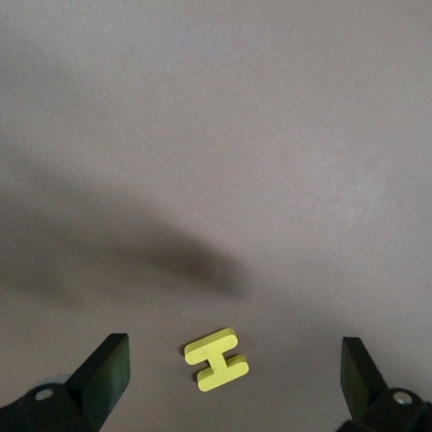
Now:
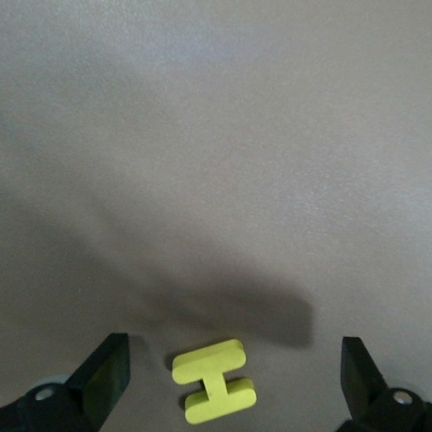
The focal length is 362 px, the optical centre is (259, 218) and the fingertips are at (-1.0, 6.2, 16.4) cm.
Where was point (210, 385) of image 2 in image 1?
[214, 363]
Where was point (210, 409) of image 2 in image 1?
[216, 379]
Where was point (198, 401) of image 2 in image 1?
[207, 375]
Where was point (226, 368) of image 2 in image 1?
[224, 349]
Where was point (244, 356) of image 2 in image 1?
[236, 340]
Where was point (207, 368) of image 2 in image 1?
[210, 351]
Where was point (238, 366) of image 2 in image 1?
[233, 347]
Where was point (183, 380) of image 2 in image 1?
[193, 361]
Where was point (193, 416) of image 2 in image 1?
[204, 386]
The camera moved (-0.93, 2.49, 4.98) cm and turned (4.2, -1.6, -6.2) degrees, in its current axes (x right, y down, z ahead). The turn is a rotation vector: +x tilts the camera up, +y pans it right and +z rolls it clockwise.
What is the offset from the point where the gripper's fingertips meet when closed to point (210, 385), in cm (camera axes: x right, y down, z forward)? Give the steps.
In image 1: (214, 363)
Lens distortion: small
Without the rotation = (214, 363) rotated by (-4.2, 1.6, 6.2) degrees = (206, 389)
Disparity in x = 206 − 210 = -4 px, too small to triangulate
Estimated depth ≈ 15.3 cm
Right of the camera = (x − centre x) × depth ÷ focal length = (210 − 259) × 15.3 ÷ 362 = -2.1 cm
Down from the camera = (y − centre y) × depth ÷ focal length = (385 − 218) × 15.3 ÷ 362 = 7.1 cm
From the fingertips = (right, down, depth) − fingertips = (-2.1, 7.1, 15.3) − (-1.0, 6.2, 16.4) = (-1.1, 0.9, -1.1) cm
Between the fingers? yes
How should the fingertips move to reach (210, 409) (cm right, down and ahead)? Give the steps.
In image 1: (216, 379)
Lens distortion: small
Without the rotation = (216, 379) rotated by (-4.2, 1.6, 6.2) degrees = (206, 406)
Disparity in x = 206 − 210 = -4 px, too small to triangulate
Estimated depth ≈ 15.5 cm
Right of the camera = (x − centre x) × depth ÷ focal length = (210 − 259) × 15.5 ÷ 362 = -2.1 cm
Down from the camera = (y − centre y) × depth ÷ focal length = (409 − 218) × 15.5 ÷ 362 = 8.2 cm
From the fingertips = (right, down, depth) − fingertips = (-2.1, 8.2, 15.5) − (-1.0, 6.2, 16.4) = (-1.1, 2.0, -0.9) cm
Between the fingers? no
